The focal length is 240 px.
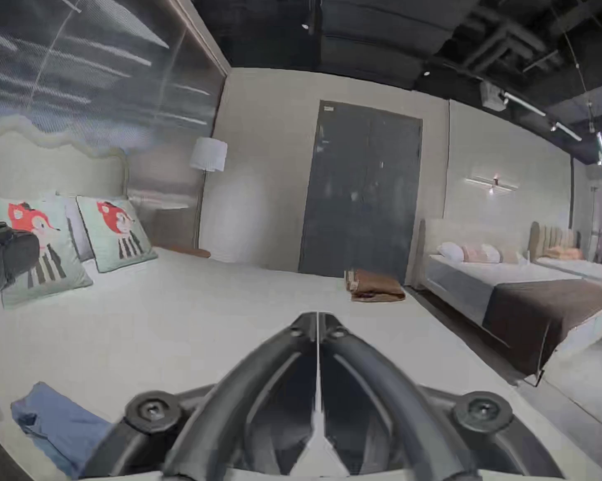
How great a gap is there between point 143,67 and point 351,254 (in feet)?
9.798

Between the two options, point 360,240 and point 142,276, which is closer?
point 142,276

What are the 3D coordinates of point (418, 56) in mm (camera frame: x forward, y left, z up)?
(1852, -1292, 2038)

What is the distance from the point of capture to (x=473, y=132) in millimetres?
2600

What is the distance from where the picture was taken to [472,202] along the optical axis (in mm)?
2756

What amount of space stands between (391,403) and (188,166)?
9.358ft

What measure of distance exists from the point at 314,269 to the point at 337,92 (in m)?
2.357

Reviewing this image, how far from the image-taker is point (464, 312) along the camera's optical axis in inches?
67.53

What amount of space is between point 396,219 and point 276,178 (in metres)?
1.631

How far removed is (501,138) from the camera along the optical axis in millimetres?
2556

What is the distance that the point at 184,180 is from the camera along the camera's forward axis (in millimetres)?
2398

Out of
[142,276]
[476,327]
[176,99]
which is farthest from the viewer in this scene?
[176,99]

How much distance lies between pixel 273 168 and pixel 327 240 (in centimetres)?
112.0

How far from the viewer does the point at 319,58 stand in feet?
7.771

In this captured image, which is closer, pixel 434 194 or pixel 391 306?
pixel 391 306

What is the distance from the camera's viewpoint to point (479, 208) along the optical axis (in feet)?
9.046

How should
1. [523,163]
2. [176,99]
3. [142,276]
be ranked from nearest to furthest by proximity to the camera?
1. [142,276]
2. [176,99]
3. [523,163]

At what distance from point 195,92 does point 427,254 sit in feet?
11.074

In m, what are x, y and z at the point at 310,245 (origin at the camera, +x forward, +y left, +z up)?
(2.962, -0.116, -0.069)

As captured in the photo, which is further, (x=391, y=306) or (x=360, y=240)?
(x=360, y=240)

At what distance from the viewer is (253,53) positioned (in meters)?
2.628

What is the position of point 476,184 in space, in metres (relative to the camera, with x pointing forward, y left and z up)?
(2.713, -2.539, 0.759)

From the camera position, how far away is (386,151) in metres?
2.748
